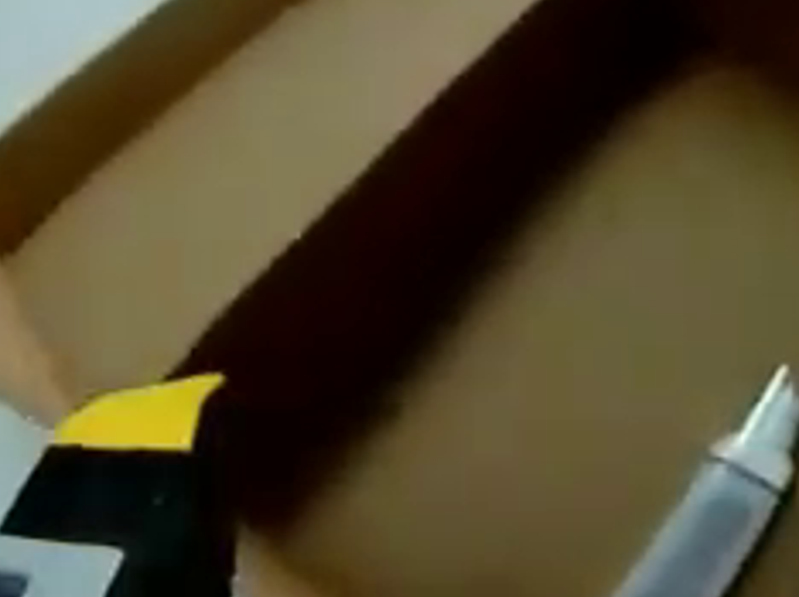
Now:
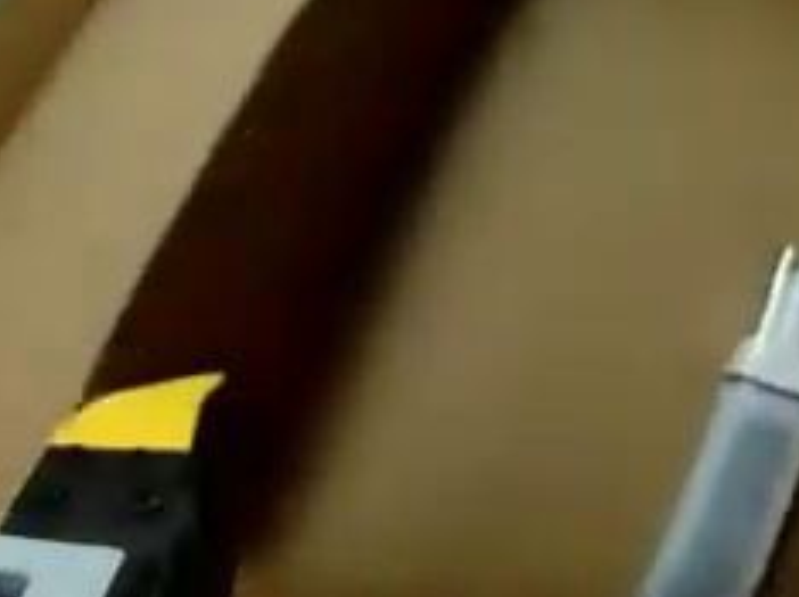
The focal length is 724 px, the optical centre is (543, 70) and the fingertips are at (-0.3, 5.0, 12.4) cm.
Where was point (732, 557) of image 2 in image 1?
out of view
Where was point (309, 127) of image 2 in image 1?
[407, 205]
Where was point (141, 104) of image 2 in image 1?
[273, 150]
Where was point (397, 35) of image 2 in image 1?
[494, 146]
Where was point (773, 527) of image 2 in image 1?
[719, 588]
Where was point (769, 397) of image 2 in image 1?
[740, 480]
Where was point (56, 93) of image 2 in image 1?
[180, 121]
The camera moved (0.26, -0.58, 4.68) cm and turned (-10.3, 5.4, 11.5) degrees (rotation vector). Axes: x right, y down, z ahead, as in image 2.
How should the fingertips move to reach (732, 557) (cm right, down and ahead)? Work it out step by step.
In image 1: out of view, so can't triangulate
Depth by eye ≈ 14.3 cm
Right of the camera ≈ 4.6 cm
Down from the camera ≈ 11.9 cm
Offset = (right, down, depth) - fingertips = (4.6, 11.9, 14.3) - (-0.3, 5.0, 12.4) = (4.9, 6.9, 1.9) cm
Between the fingers? no
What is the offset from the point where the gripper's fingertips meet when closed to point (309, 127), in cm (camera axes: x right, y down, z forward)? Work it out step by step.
In image 1: (407, 205)
Lens distortion: too large to triangulate
Depth by eye ≈ 17.0 cm
Right of the camera ≈ -5.7 cm
Down from the camera ≈ 1.4 cm
Offset = (right, down, depth) - fingertips = (-5.7, 1.4, 17.0) - (-0.3, 5.0, 12.4) = (-5.4, -3.6, 4.6) cm
Between the fingers? no
